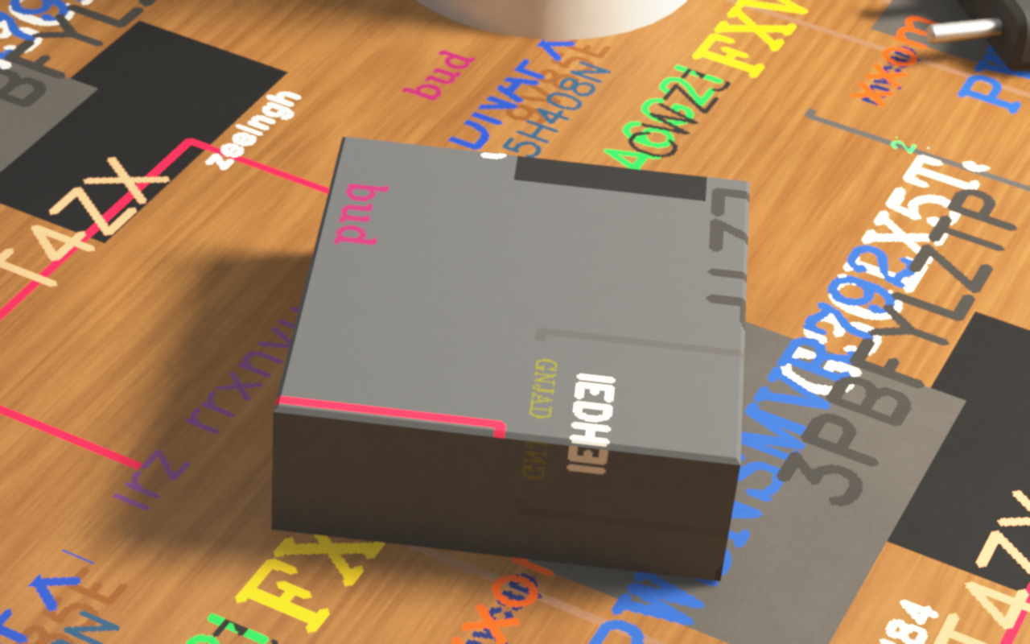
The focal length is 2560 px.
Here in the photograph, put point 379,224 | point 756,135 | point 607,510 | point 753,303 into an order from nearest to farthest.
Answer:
point 607,510
point 379,224
point 753,303
point 756,135

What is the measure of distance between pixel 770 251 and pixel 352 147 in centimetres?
9.0

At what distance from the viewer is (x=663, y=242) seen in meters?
0.47

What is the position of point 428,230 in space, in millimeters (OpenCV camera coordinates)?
(-16, -17, 466)

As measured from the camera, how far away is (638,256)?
1.524ft

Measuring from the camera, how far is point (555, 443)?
1.394 feet

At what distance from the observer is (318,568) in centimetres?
43.8

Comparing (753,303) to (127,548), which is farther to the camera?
(753,303)

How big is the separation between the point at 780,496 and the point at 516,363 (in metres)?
0.06

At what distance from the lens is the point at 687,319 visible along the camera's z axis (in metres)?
0.45

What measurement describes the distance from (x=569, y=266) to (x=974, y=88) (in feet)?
0.48

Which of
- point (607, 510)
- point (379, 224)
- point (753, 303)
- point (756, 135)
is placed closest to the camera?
point (607, 510)

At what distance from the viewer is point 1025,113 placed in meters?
0.56

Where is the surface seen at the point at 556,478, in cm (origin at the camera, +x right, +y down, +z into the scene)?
(0.7, 2.6, 43.0)

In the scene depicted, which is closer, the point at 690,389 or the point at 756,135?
the point at 690,389

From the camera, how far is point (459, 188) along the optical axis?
1.564 ft

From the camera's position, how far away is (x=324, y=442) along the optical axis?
1.408 feet

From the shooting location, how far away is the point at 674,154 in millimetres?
540

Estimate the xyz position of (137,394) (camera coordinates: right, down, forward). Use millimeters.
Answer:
(-69, 13, 469)

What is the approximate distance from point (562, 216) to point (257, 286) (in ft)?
0.21

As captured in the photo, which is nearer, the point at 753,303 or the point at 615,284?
the point at 615,284

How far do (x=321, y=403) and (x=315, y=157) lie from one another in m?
0.11

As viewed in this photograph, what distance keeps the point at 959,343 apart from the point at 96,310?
166 mm
